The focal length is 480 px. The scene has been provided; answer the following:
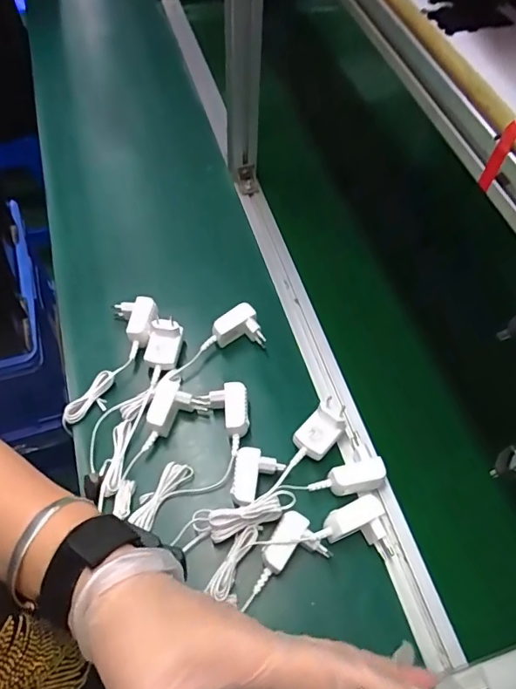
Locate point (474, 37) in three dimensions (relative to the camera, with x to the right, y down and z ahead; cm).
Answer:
(14.0, -19.9, 31.3)

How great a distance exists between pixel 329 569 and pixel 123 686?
1.228 feet

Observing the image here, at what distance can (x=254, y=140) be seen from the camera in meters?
0.804

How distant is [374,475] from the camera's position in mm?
523

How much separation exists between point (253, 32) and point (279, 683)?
2.439 feet

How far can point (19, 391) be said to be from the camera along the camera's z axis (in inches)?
40.04

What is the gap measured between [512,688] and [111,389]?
52.0 centimetres

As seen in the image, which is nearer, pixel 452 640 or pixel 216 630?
pixel 216 630

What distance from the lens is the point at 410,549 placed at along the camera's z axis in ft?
1.774

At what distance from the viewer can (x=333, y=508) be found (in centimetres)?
52.2

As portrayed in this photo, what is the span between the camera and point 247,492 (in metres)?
0.522

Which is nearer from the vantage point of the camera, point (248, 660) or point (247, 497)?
point (248, 660)

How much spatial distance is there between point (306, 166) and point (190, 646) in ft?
3.511

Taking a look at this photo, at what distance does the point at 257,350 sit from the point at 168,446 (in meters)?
0.171

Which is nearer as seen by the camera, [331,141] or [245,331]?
[245,331]

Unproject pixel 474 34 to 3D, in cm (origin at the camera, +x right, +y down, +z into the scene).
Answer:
(13.9, -19.9, 31.1)

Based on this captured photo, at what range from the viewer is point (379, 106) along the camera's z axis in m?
1.056

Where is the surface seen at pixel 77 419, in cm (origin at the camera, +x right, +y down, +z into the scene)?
(-21.9, 9.1, 58.6)

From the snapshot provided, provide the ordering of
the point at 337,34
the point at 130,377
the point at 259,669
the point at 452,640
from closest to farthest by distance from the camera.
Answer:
the point at 259,669
the point at 452,640
the point at 130,377
the point at 337,34

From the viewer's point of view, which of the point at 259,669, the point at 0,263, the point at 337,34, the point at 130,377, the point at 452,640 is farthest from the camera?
the point at 337,34

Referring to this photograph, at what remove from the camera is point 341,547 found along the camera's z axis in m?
0.530

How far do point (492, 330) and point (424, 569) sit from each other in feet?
1.718

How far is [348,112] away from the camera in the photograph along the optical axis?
3.466 ft
